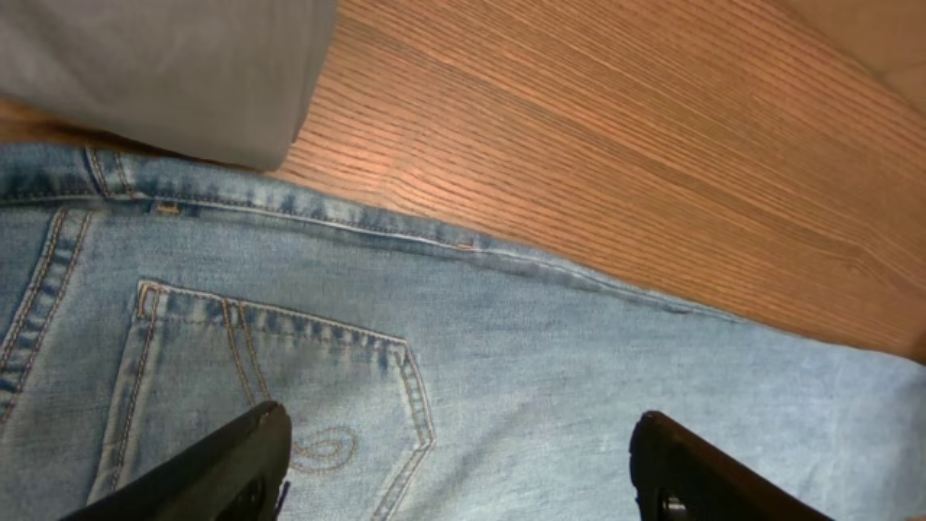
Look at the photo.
To be level with the light blue denim jeans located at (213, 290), the gripper must still advance 100 millimetres.
Measured left/right from the fingertips, the light blue denim jeans sit 105 millimetres left.
